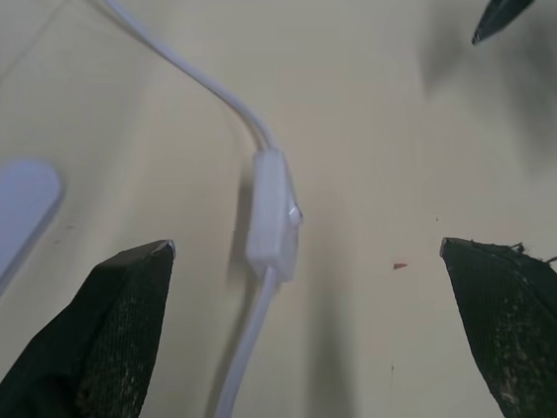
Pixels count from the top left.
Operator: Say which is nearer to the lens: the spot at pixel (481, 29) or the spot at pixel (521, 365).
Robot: The spot at pixel (521, 365)
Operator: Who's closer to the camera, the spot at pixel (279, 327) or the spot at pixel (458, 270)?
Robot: The spot at pixel (458, 270)
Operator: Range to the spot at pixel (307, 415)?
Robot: 14.1 centimetres
